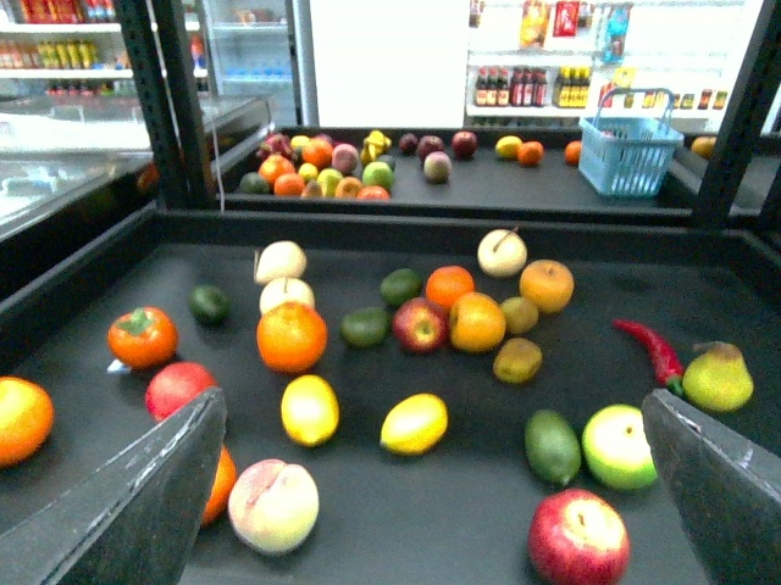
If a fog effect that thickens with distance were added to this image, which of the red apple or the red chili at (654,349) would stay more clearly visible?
the red apple
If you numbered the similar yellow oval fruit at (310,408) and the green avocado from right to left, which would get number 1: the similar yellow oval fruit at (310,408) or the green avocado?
the green avocado
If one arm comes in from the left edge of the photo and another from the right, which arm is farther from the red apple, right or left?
left
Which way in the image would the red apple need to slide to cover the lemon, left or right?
left
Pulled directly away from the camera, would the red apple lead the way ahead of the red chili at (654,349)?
no
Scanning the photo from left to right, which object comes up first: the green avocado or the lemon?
the lemon
